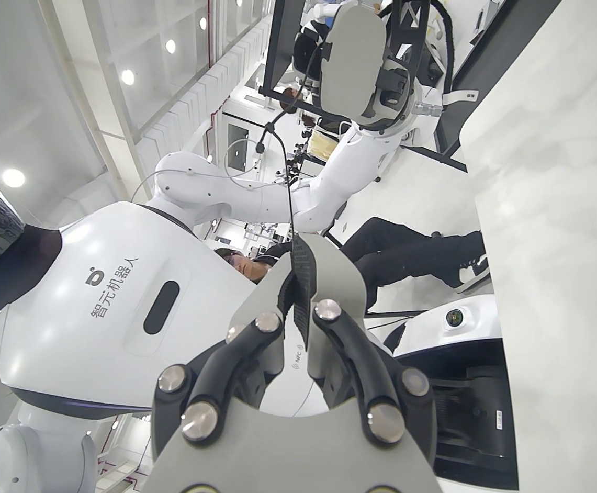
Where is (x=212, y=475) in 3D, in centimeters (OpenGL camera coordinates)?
(-1.8, -4.6, -5.1)

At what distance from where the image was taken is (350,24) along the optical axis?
0.14 meters

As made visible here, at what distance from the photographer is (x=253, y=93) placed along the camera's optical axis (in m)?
4.63

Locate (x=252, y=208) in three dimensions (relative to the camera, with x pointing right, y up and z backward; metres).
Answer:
(-0.092, 0.073, -0.493)

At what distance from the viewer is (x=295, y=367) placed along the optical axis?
393mm

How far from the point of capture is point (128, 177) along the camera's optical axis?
9.798 feet

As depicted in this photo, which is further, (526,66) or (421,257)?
(421,257)

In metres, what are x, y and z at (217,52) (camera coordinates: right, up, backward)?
(-1.316, 3.113, -3.813)

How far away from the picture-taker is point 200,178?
0.43 meters

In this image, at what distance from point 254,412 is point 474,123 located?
55.9 cm

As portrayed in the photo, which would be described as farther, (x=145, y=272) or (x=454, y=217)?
(x=454, y=217)

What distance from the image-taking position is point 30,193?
220.2cm

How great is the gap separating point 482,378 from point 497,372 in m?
0.04

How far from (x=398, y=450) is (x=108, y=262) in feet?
1.14

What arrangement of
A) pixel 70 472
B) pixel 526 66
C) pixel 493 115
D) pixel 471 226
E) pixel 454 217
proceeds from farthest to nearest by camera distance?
pixel 454 217, pixel 471 226, pixel 493 115, pixel 526 66, pixel 70 472

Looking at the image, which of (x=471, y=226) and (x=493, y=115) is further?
(x=471, y=226)

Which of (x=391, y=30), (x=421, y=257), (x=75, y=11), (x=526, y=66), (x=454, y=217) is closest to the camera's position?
(x=391, y=30)

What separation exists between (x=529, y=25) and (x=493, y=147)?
0.52 metres

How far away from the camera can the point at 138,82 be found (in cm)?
277.7

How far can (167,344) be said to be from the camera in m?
0.31

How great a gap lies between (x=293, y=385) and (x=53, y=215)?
3.28 meters

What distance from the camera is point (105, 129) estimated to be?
2.50m

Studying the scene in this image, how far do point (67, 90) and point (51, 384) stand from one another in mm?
3107
